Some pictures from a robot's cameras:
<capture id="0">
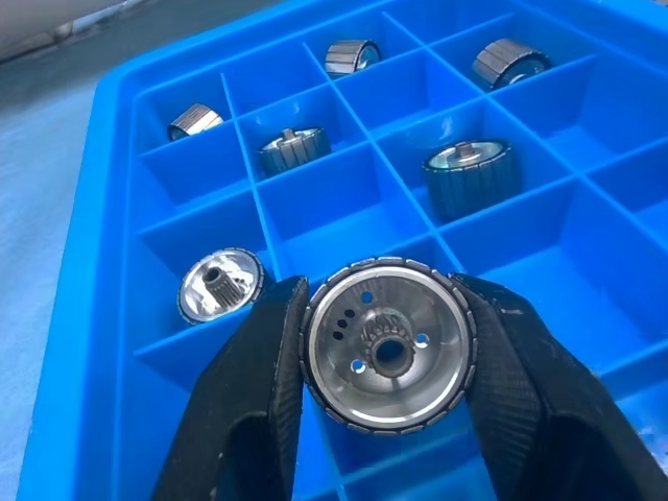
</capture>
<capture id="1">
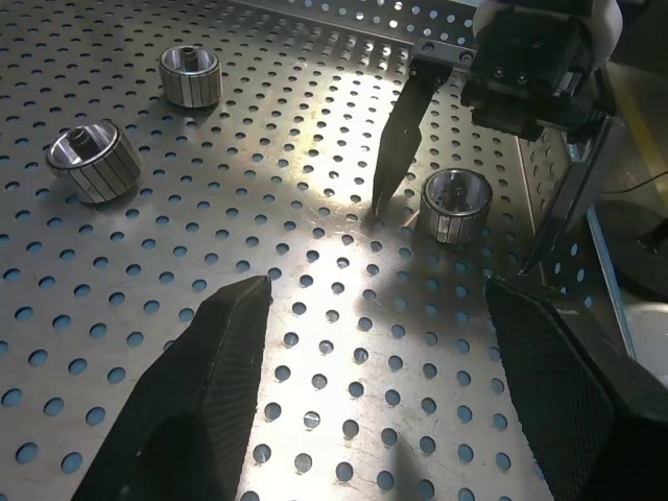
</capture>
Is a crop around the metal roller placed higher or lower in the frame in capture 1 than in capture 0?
higher
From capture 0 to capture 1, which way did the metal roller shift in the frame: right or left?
left
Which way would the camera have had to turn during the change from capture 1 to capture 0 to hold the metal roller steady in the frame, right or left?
right
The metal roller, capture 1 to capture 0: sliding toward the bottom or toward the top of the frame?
toward the bottom
